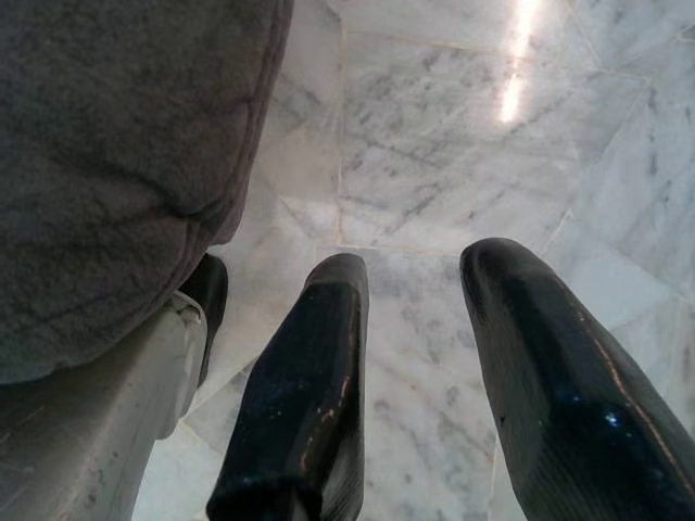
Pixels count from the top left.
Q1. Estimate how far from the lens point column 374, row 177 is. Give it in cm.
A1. 64.1

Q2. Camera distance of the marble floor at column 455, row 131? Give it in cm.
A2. 65.8

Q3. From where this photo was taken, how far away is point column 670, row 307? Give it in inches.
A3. 28.8

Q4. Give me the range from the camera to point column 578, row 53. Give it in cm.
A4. 69.0

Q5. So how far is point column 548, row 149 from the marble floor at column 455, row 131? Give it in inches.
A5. 6.2

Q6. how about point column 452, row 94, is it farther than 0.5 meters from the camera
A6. yes

